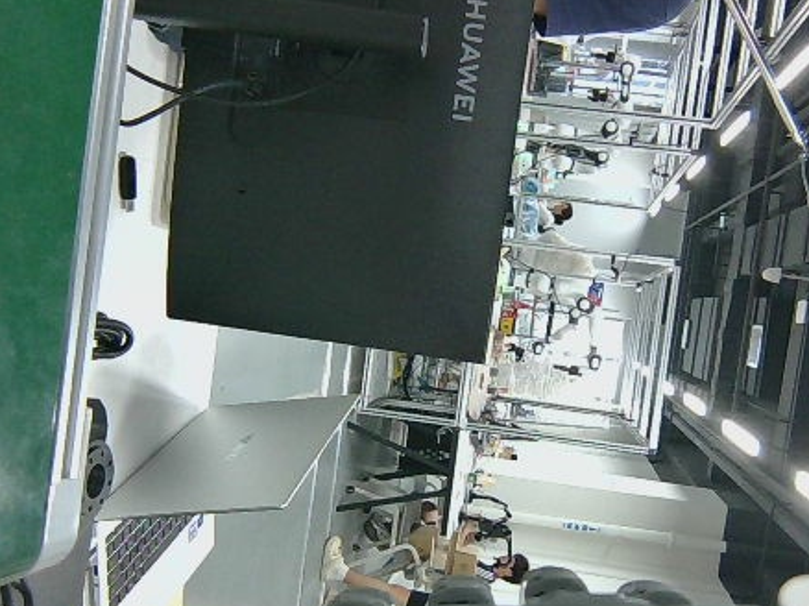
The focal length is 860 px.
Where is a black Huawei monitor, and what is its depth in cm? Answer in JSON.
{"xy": [355, 128], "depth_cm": 79.3}
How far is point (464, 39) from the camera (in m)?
0.763
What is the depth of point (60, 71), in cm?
32.3
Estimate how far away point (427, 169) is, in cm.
79.1
